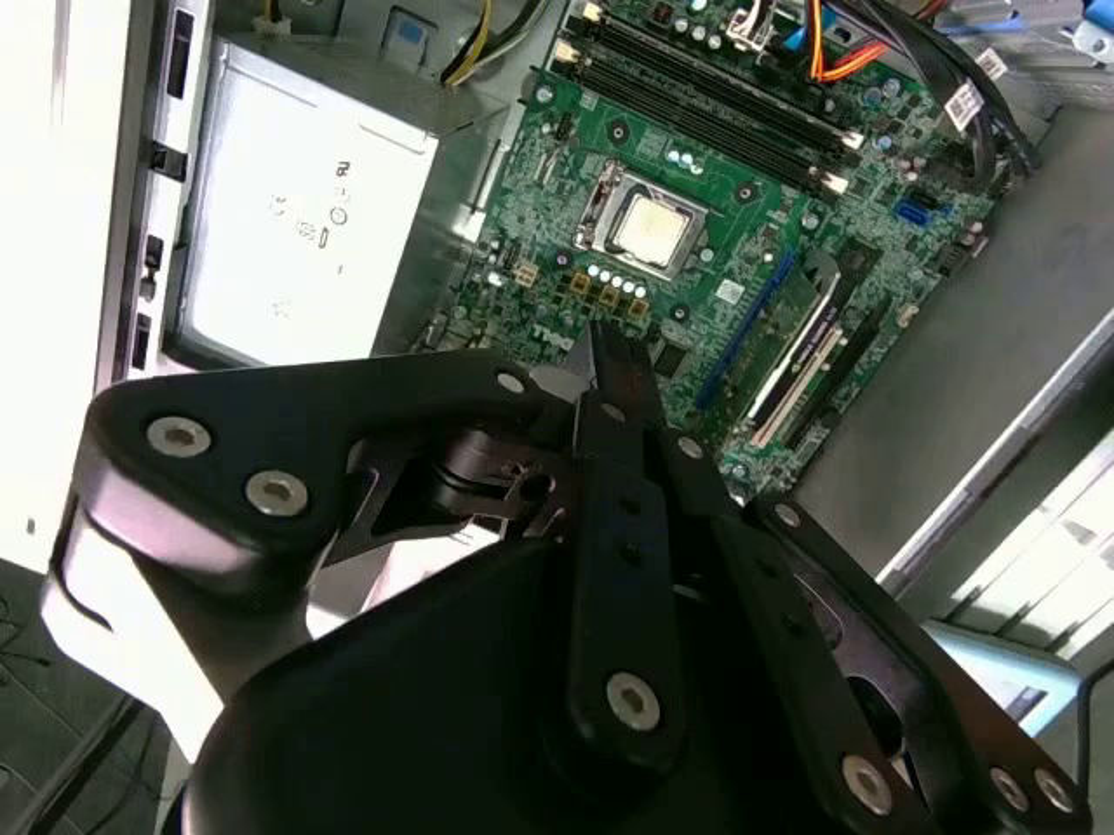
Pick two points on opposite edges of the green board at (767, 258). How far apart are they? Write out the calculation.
Physical size ~ 24.1 cm
Edges: (517, 139), (907, 325)
Size in pixels = sqrt((907 - 517)**2 + (325 - 139)**2) = 432 px
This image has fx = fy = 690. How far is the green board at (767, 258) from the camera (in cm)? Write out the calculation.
Distance from the camera = focal length * physical size / size in pixels = 690 * 24.1 / 432 = 38.5 cm
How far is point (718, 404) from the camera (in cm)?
38.9
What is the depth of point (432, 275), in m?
0.358
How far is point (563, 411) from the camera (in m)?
0.124
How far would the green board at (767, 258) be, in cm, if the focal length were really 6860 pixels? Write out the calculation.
Distance from the camera = focal length * physical size / size in pixels = 6860 * 24.1 / 432 = 382.7 cm
